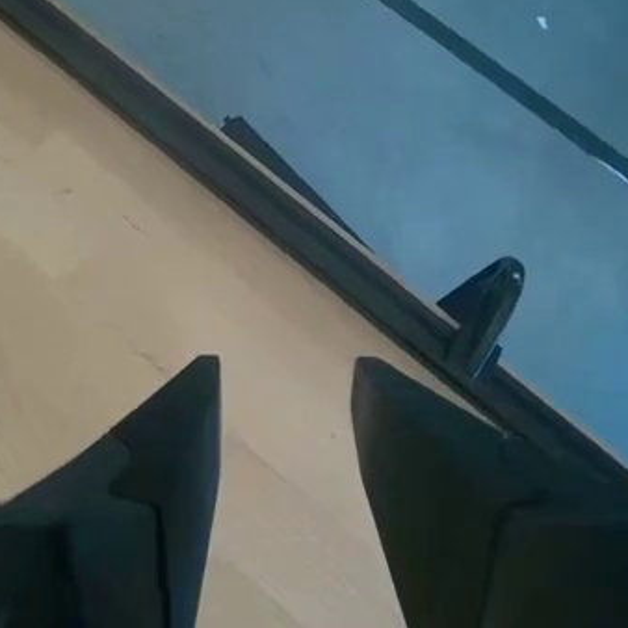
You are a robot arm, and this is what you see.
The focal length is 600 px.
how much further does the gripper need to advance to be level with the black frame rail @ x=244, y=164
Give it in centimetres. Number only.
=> 24.9
